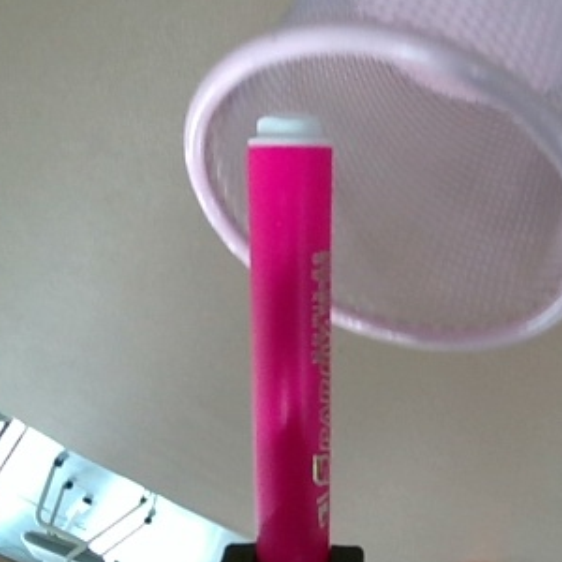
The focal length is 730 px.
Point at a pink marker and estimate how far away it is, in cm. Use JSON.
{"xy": [287, 150], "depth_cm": 11.5}
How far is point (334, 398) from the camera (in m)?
0.444
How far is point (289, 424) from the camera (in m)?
0.130
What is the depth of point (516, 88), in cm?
11.7
